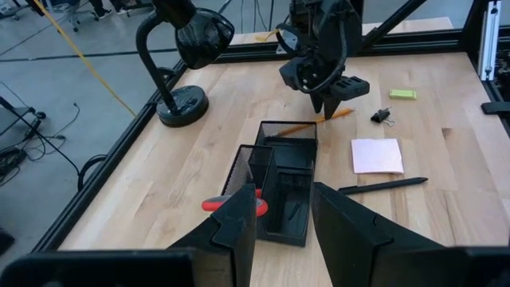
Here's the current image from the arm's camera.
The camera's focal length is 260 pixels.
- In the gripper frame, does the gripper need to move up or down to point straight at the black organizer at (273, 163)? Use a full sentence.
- In the tool frame, pointing straight at the black organizer at (273, 163) requires the gripper to move down.
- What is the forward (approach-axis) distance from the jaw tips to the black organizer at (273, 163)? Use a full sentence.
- The forward distance from the fingertips along the tool axis to the black organizer at (273, 163) is 25.2 cm.
